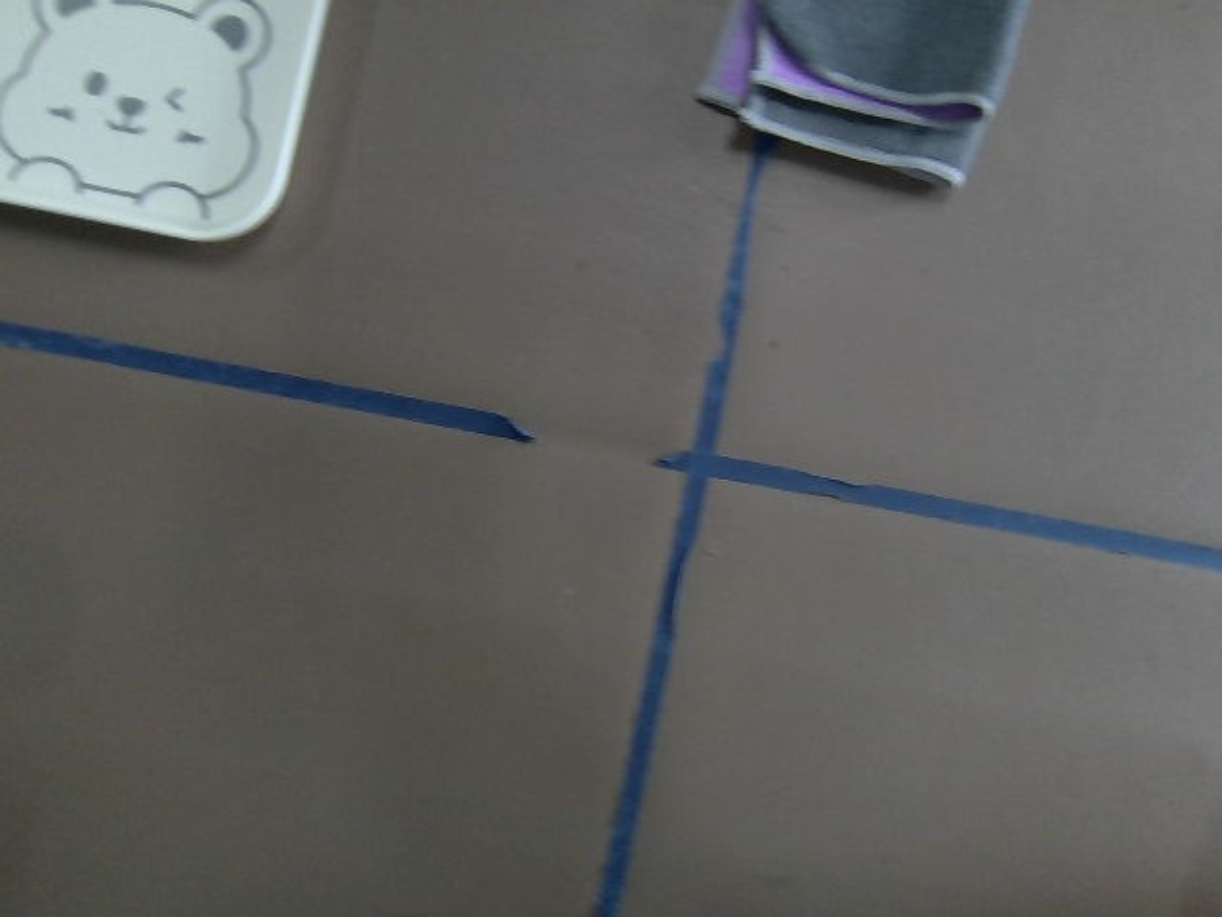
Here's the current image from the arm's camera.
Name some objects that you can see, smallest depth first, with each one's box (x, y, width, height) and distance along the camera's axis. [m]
1. blue tape strip: [0, 321, 533, 120], 0.377 m
2. gray cloth: [762, 0, 267, 117], 0.378 m
3. blue tape strip: [596, 134, 179, 783], 0.379 m
4. white bear tray: [0, 0, 328, 241], 0.380 m
5. blue tape strip: [659, 453, 563, 118], 0.385 m

